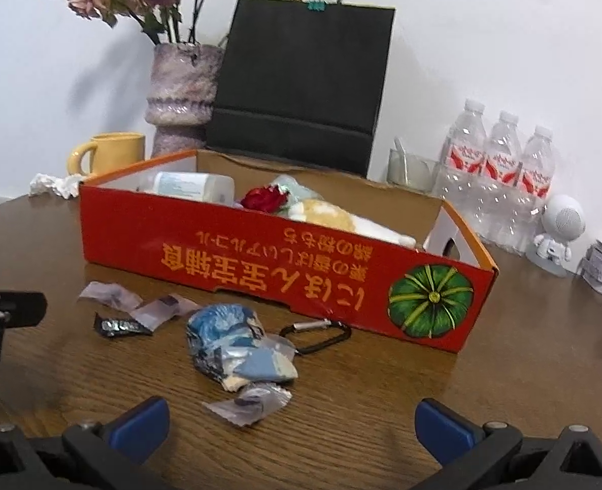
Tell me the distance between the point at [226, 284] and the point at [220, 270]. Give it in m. 0.012 metres
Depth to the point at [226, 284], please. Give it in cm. 27.7 centimetres
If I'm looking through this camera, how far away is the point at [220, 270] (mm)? 273 millimetres
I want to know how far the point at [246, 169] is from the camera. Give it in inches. 18.9 inches
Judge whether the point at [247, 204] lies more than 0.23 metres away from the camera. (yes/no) Yes
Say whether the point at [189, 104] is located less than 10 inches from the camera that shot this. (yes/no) No
